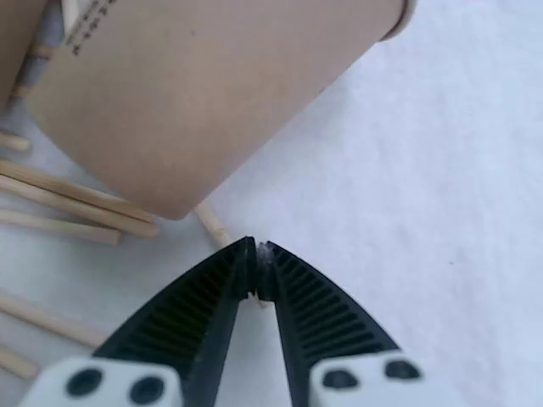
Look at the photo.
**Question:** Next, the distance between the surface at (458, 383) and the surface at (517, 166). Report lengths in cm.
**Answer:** 8.1

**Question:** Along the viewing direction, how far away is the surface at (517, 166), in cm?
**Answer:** 14.1

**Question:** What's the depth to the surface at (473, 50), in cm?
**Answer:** 14.3

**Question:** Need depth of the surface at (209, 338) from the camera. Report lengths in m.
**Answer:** 0.092

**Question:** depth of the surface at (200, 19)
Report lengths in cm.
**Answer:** 9.3

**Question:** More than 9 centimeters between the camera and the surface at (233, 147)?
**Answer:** yep

